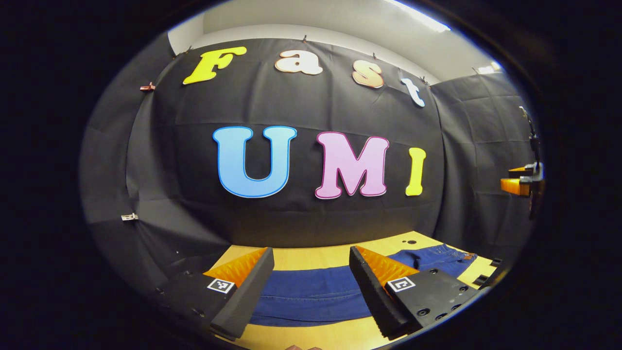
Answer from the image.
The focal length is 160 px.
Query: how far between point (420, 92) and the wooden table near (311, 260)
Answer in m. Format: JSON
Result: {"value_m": 1.422}
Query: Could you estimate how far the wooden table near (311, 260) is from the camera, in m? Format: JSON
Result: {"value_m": 0.627}
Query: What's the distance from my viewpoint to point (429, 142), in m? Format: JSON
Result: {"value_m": 0.800}
